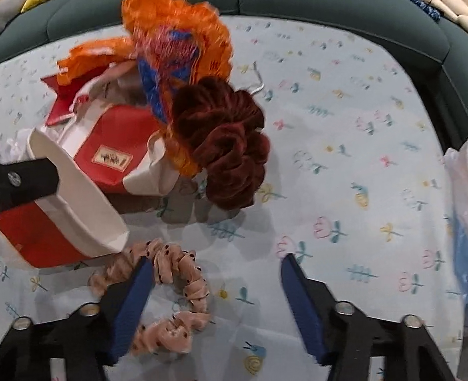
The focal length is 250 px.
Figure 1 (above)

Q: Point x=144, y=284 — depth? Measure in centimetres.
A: Its depth is about 9.8 cm.
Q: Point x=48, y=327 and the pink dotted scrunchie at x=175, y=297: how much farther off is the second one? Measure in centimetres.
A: Approximately 8.1 cm.
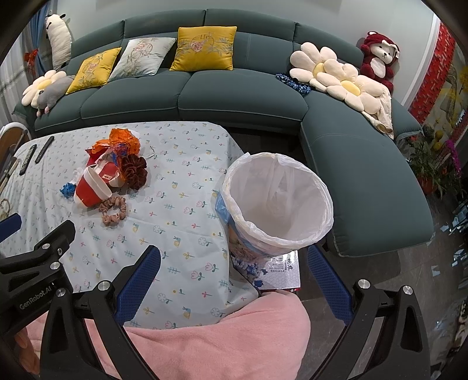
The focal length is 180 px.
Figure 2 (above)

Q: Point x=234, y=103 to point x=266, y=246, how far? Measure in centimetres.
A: Approximately 76.5 cm.
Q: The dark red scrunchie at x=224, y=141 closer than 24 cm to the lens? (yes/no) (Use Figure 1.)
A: yes
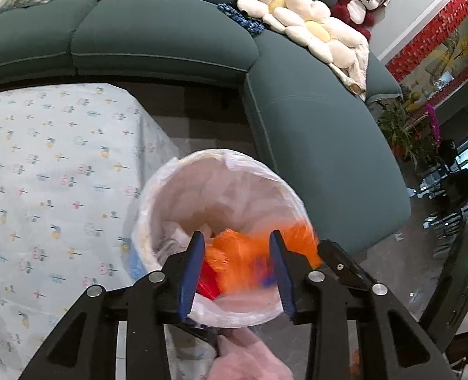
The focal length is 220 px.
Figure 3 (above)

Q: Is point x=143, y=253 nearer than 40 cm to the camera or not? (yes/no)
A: yes
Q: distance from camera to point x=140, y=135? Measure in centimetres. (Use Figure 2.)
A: Approximately 50.2 cm.
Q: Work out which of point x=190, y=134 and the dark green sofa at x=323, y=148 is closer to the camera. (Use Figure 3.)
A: Should be the dark green sofa at x=323, y=148.
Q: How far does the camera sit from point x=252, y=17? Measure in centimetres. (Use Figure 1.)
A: That's 29.1 cm.
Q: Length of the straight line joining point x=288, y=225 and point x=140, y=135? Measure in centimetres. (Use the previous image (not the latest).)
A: Close to 55.8 cm.
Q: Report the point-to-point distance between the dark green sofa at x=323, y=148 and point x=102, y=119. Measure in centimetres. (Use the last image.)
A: Roughly 56.6 cm.
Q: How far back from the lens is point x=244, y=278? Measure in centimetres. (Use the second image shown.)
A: The camera is 39.6 cm from point x=244, y=278.
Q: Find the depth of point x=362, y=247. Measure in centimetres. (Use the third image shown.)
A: I'd estimate 57.4 cm.
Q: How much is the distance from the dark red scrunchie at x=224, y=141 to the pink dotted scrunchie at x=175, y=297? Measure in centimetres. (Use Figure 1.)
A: Around 9.7 cm.
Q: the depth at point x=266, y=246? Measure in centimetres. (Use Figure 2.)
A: It's about 34.8 cm away.
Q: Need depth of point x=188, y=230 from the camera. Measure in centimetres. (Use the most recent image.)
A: Approximately 46.4 cm.
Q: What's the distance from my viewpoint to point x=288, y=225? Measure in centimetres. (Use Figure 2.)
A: Estimated at 55.6 cm.
